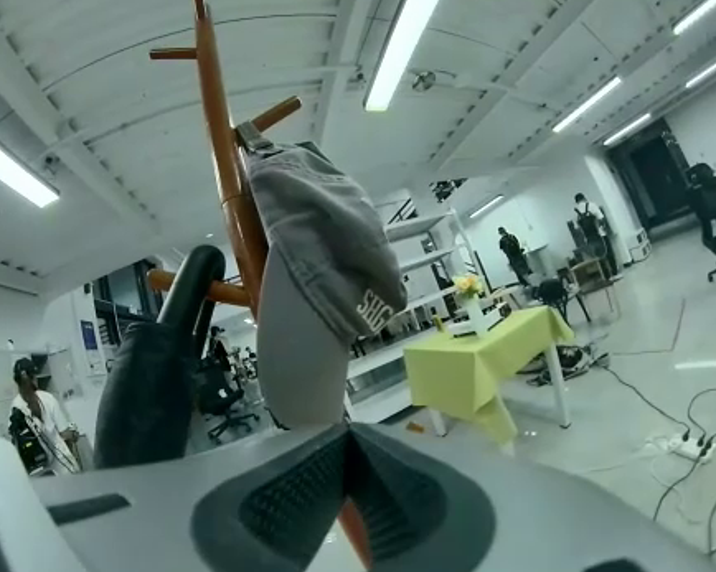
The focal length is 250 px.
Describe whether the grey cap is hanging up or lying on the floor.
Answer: The grey cap is hanging up on a wooden stand.
distance the garment at (319, 264) and the spot at (419, 399)
Use m. Roughly is fine. Number only.
Answer: 1.7
Is the rack at (220, 116) in front of the spot at (269, 86), as seen from the camera? (Y/N)
Answer: Y
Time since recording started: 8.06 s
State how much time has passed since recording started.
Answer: 8.06 seconds have passed since recording started.
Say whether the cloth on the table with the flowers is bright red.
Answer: No, it is yellow-green.
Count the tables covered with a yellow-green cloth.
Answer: There is one table covered with a yellow-green cloth.
